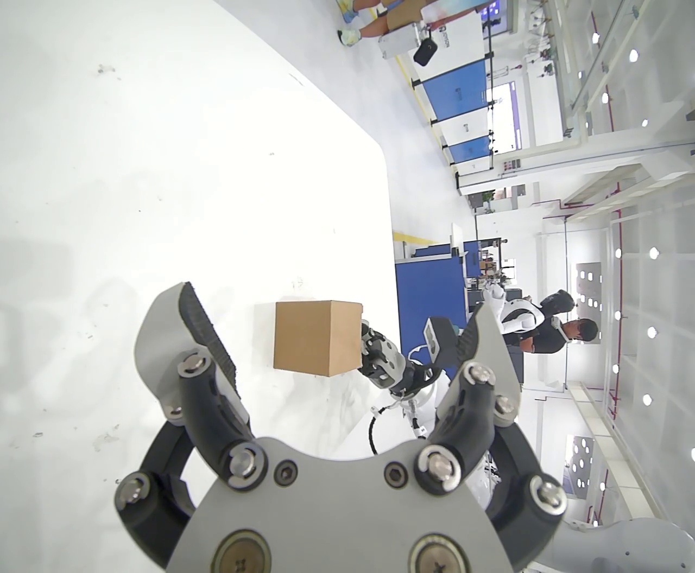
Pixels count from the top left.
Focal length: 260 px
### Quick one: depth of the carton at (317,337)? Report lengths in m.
About 0.28 meters.

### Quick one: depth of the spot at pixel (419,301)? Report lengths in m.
About 1.23 meters.

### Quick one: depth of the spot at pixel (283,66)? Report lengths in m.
About 0.34 meters.

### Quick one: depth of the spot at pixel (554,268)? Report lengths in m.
About 5.40 meters.

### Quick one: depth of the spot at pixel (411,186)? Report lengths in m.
About 3.46 meters.

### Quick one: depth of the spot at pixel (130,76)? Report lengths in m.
About 0.19 meters.

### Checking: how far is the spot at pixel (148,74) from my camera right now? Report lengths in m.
It's 0.20 meters away.

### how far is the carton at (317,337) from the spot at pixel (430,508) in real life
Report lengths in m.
It's about 0.24 meters.

